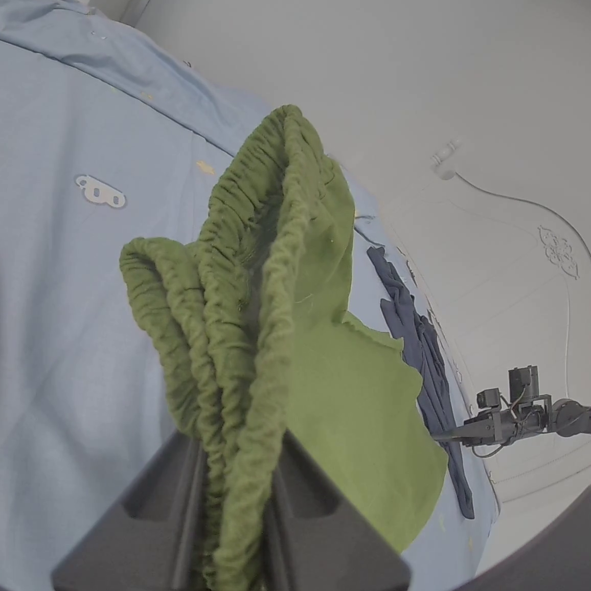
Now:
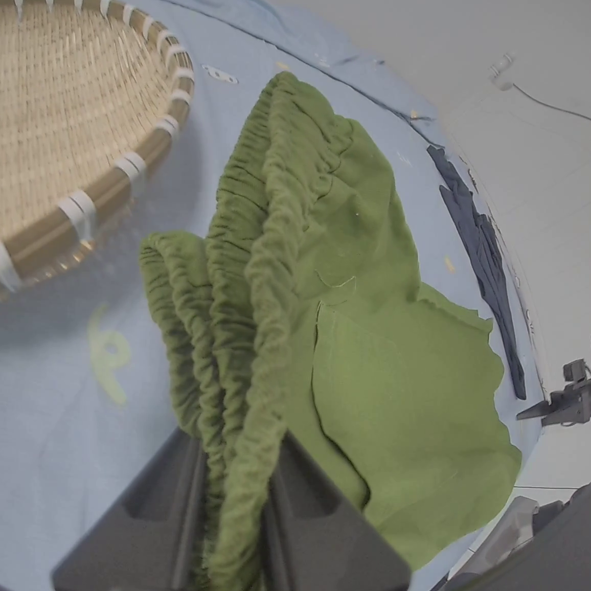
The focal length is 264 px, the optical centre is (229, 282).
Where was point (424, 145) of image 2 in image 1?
[364, 247]
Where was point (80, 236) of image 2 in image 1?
moved
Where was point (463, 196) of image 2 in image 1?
[404, 304]
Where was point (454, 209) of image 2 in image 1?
[396, 326]
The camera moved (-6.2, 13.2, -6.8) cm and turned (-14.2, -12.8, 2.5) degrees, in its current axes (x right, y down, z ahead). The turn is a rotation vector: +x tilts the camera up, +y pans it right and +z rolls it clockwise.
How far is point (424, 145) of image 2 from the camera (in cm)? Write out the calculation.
In image 1: (364, 247)
Lens distortion: too large to triangulate
Depth ≈ 62.9 cm
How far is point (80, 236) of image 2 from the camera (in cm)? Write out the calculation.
In image 1: it moved, so can't triangulate
Depth ≈ 7.3 cm
